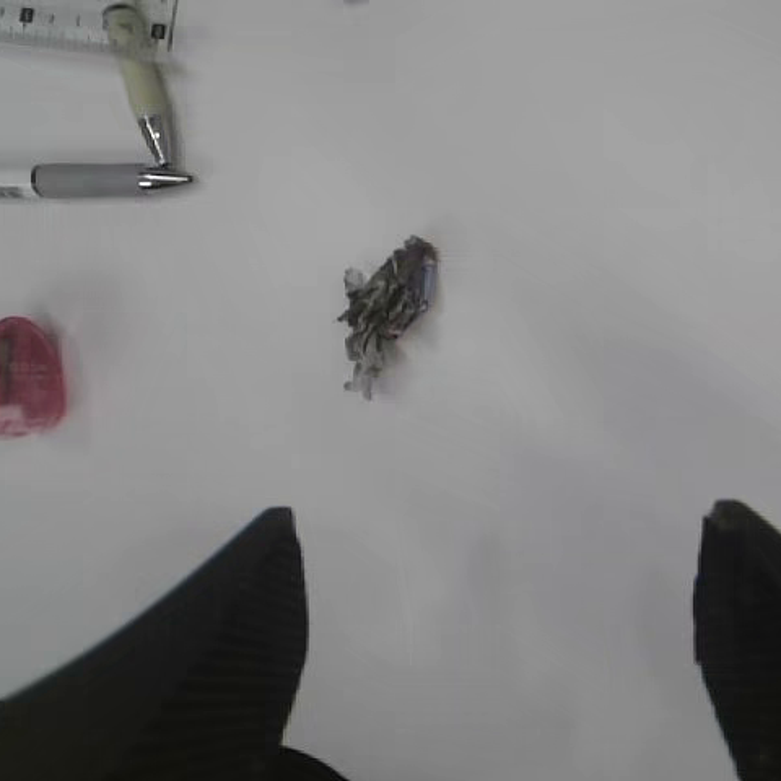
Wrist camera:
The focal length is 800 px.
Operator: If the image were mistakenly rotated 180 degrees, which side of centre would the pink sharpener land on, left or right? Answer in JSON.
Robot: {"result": "right"}
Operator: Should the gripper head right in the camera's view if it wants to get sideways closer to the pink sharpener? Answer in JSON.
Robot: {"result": "no"}
